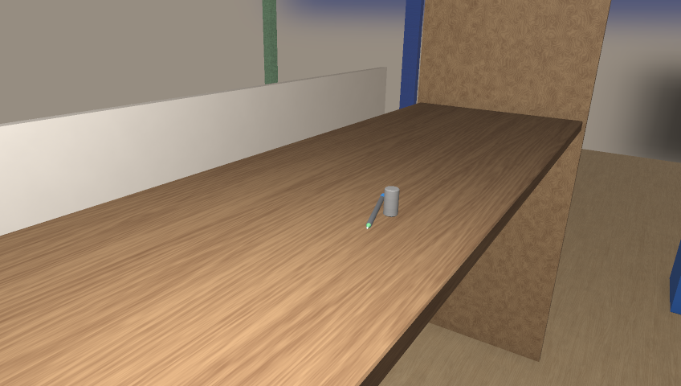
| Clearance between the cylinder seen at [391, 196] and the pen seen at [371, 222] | 0.007 m |
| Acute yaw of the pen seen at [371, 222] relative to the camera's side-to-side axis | 76° |
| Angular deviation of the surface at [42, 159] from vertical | 0° |
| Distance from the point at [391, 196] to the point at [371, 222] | 0.054 m |
